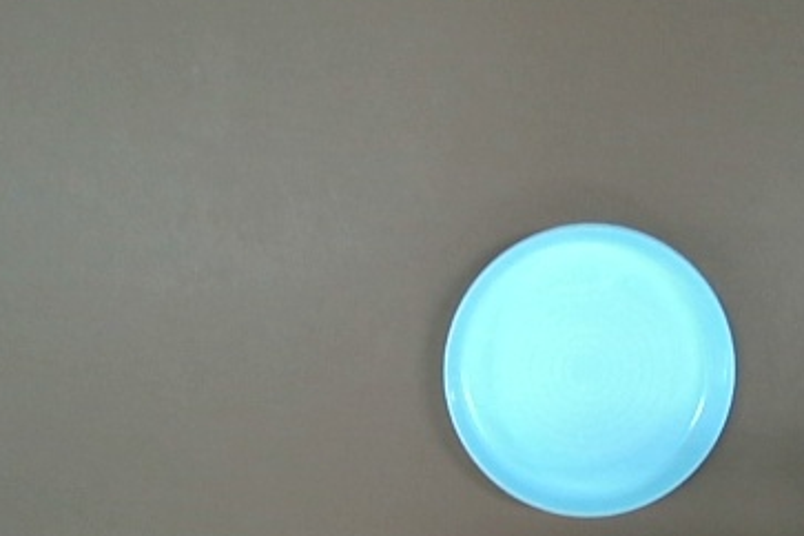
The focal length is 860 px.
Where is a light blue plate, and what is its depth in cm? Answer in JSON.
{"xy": [592, 357], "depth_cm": 56.1}
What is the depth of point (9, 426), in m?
0.555
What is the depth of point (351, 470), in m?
0.564
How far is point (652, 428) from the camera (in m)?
0.563
